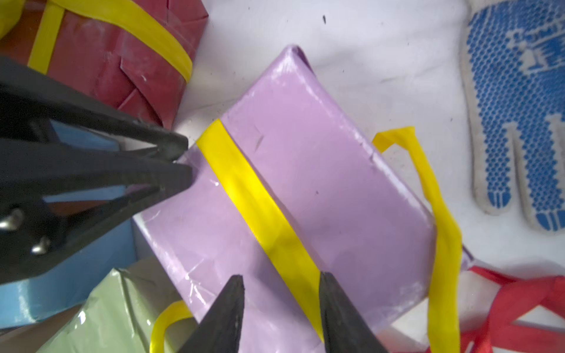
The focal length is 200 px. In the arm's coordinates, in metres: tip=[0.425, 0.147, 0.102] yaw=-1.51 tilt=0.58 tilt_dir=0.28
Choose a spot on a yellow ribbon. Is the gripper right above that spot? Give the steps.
Yellow ribbon: pixel (120, 12)
Where the gripper would land: (282, 279)
Gap right in the picture ≈ -0.109 m
Gap up in the picture ≈ 0.152 m
Picture right, in the arm's axes = (cos(yaw), sin(yaw)) = (cos(-1.51), sin(-1.51)) = (0.061, -0.998)
Picture up, in the arm's axes = (-sin(yaw), cos(yaw)) = (0.998, 0.061)
Move = gap right · picture right + gap up · picture up = -0.109 · (0.061, -0.998) + 0.152 · (0.998, 0.061) = (0.145, 0.118) m
New position = tip + move = (0.425, 0.147) + (0.145, 0.118) = (0.570, 0.265) m
Length of the move = √(0.145² + 0.118²) = 0.187 m
Lined up (within 0.02 m)? 0.187 ≥ 0.02, so no
